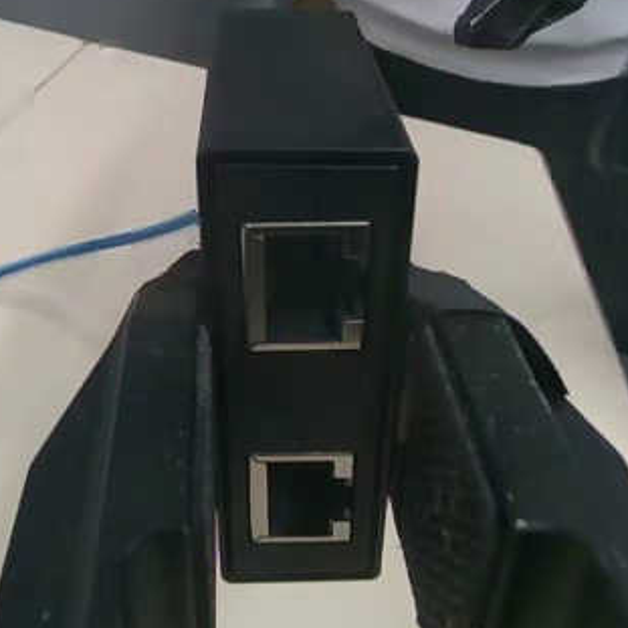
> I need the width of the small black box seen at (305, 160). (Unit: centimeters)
1.9 centimeters.
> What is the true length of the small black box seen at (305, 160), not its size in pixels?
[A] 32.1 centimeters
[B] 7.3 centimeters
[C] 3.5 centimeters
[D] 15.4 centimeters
[B]
